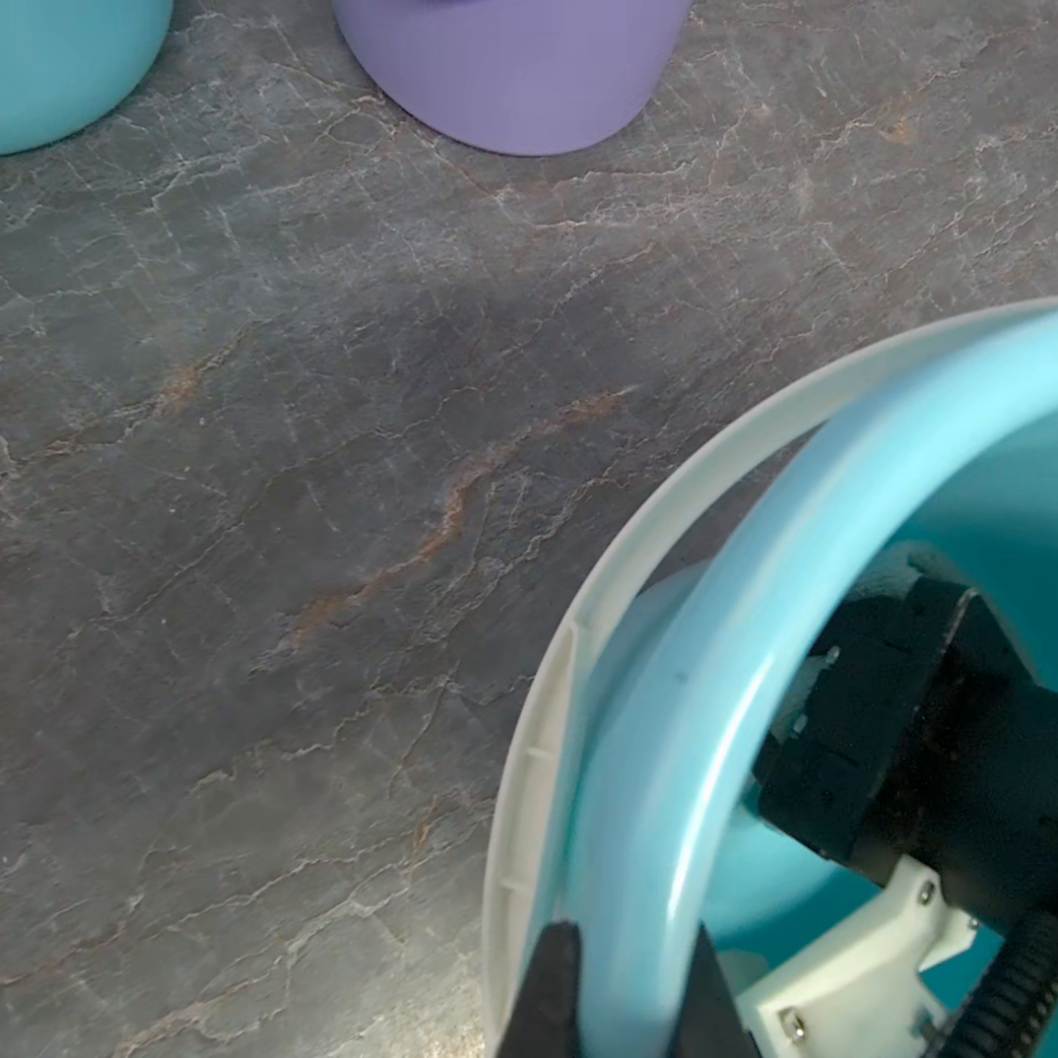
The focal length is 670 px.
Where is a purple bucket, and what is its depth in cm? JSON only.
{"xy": [526, 76], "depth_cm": 26.2}
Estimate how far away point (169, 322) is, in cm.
26.3
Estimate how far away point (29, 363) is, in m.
0.25
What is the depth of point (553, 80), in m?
0.27
